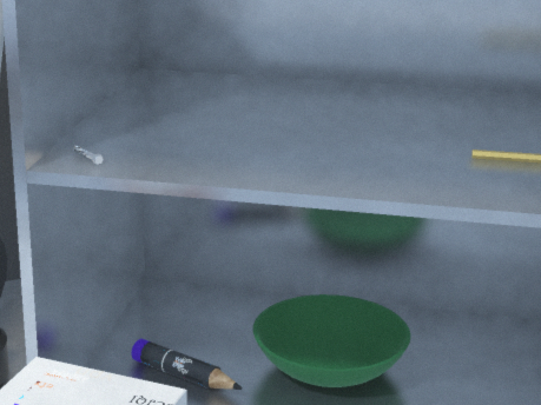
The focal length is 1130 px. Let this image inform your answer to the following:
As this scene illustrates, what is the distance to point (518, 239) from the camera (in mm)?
962

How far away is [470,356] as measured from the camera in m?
0.926

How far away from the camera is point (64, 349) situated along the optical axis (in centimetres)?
84.0

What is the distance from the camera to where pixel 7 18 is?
69.7 cm

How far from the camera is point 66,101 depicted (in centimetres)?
79.8

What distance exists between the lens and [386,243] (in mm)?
986

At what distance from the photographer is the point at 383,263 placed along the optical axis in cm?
99.3

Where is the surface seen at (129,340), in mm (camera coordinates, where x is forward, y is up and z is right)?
(936, -114, -117)

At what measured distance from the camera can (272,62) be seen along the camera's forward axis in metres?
0.944

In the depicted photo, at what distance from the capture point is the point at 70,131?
81.0 cm
